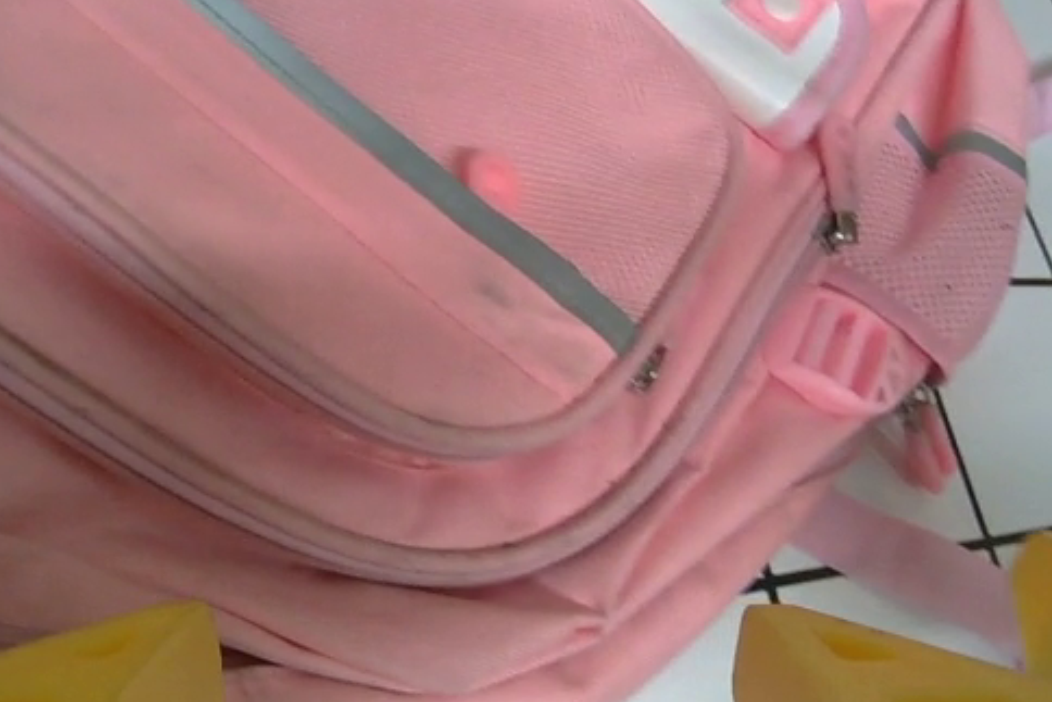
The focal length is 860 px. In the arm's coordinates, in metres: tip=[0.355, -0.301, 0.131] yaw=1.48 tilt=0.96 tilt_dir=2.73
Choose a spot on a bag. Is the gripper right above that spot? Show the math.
Bag: pixel (342, 174)
Where the gripper would land: (313, 675)
Gap right in the picture ~ -0.006 m (measured in the arm's xy plane; from this camera angle, the point appears right of the landing spot)
Gap up in the picture ~ 0.094 m
Picture right, in the arm's axes = (cos(yaw), sin(yaw)) = (cos(1.48), sin(1.48)) = (0.091, 0.996)
Picture up, in the arm's axes = (-sin(yaw), cos(yaw)) = (-0.996, 0.091)
Move = gap right * picture right + gap up * picture up = -0.006 * (0.091, 0.996) + 0.094 * (-0.996, 0.091) = (-0.094, 0.003) m
New position = tip + move = (0.355, -0.301) + (-0.094, 0.003) = (0.261, -0.298) m
Length of the move = sqrt((-0.094)**2 + 0.003**2) = 0.094 m
Lined up (within 0.02 m)? 0.094 >= 0.02, so no
